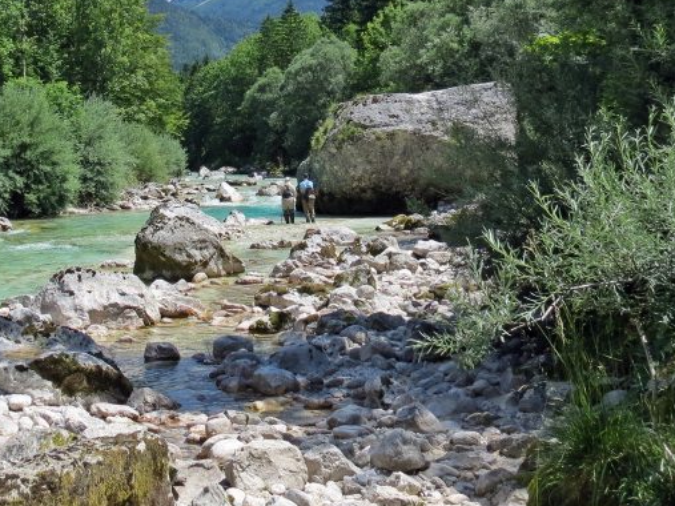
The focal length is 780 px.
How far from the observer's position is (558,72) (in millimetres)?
8364

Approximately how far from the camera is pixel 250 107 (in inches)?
2630

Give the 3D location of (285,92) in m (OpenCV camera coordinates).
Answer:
(-4.03, -12.27, 59.34)

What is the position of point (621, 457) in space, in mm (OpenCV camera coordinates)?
(1271, 929, 3970)

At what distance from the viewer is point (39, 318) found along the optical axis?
9.16 metres

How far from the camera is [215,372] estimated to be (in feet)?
27.2

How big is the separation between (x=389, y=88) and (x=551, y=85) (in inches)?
1438

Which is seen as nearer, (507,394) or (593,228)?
(593,228)

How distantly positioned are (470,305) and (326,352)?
5165mm

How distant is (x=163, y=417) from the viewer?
263 inches

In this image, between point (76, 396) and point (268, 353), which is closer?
point (76, 396)

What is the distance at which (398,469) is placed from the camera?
5.37 meters

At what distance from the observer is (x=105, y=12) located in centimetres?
4389

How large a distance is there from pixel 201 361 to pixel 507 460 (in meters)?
4.22

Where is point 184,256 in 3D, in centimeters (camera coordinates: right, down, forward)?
(-276, 6, 1385)

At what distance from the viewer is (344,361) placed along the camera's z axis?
8.49 m

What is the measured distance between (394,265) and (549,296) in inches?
411

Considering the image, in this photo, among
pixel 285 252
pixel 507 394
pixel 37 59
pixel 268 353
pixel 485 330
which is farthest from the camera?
pixel 37 59

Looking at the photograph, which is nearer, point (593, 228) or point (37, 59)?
point (593, 228)

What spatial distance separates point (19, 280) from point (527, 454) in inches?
441

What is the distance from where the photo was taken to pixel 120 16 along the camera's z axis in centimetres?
4521

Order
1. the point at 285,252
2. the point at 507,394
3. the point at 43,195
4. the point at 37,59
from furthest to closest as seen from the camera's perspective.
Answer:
the point at 37,59 > the point at 43,195 > the point at 285,252 > the point at 507,394

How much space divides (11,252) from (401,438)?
1489 cm
